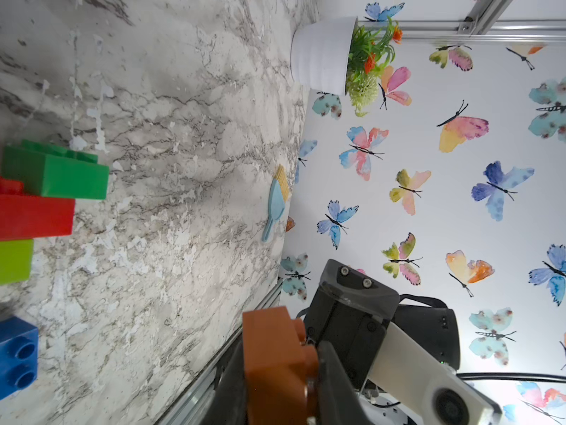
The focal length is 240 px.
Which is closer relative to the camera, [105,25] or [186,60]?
[105,25]

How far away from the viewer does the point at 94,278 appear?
17.9 centimetres

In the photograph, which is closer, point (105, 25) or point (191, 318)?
point (105, 25)

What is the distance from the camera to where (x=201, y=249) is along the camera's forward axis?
313mm

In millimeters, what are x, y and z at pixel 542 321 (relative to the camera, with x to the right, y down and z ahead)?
(616, 241, 568)

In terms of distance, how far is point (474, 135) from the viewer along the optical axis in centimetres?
61.6

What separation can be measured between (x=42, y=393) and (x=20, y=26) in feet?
0.688

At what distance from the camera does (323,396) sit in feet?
0.208

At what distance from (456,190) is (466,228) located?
0.096m

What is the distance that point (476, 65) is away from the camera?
2.013 ft

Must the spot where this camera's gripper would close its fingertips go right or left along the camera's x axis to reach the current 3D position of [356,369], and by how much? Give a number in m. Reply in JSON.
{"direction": "right", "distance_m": 0.056}

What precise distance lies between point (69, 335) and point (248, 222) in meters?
0.305

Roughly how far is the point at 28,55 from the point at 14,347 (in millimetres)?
144

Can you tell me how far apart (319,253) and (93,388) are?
640mm

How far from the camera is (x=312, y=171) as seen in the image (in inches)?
30.23

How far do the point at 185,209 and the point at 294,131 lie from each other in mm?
457

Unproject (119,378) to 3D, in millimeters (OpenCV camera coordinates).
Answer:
(-154, 146, 218)

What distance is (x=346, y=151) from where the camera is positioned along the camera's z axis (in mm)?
735

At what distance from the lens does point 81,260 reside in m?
0.167

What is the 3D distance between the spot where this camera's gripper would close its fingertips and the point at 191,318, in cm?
27.3

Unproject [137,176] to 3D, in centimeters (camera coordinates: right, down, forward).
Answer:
(-12.3, -2.8, 19.9)

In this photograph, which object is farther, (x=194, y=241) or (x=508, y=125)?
(x=508, y=125)

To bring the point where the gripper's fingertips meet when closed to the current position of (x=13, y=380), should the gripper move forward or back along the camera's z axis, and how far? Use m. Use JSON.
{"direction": "forward", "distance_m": 0.029}

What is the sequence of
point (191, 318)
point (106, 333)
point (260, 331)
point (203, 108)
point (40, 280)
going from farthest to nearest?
1. point (191, 318)
2. point (203, 108)
3. point (106, 333)
4. point (40, 280)
5. point (260, 331)

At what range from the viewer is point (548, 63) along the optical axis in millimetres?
569

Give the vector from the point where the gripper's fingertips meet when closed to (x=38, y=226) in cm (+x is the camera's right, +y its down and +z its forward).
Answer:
(-11.8, -4.6, 2.0)

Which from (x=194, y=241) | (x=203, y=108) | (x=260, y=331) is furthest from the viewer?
(x=194, y=241)
